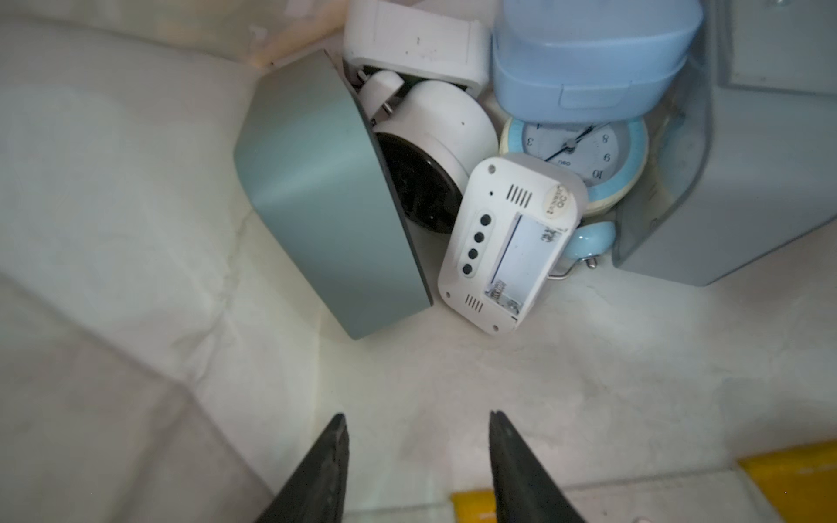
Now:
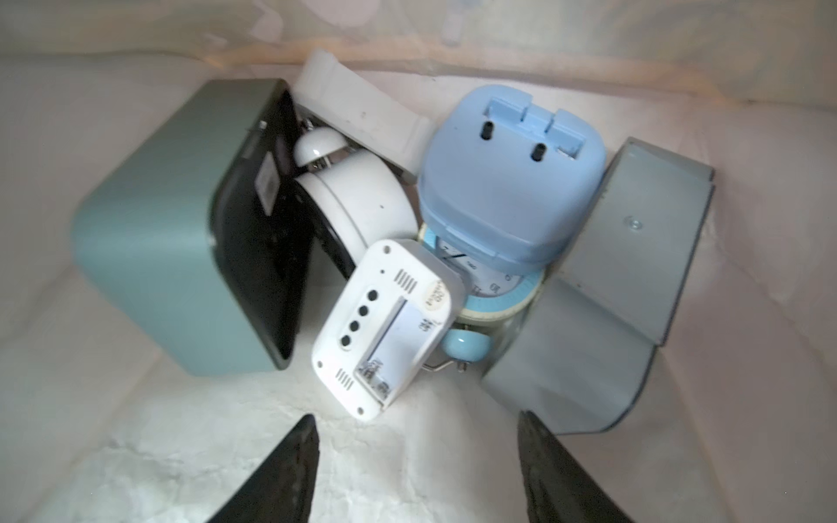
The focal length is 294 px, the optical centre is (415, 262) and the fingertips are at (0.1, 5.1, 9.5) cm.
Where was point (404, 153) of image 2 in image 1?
[467, 63]
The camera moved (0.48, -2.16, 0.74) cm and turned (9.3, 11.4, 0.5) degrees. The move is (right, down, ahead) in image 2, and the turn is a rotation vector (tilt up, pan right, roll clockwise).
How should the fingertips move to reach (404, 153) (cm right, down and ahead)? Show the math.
In image 1: (467, 63)
Lens distortion: small, but non-square pixels can throw off triangulation
Estimated depth ≈ 16.9 cm
Right of the camera ≈ -0.6 cm
Down from the camera ≈ -5.9 cm
From the fingertips = (right, down, depth) - fingertips = (-0.6, -5.9, 16.9) - (0.1, 5.1, 9.5) = (-0.7, -11.0, 7.4) cm
Would the fingertips close on that exact spot? no
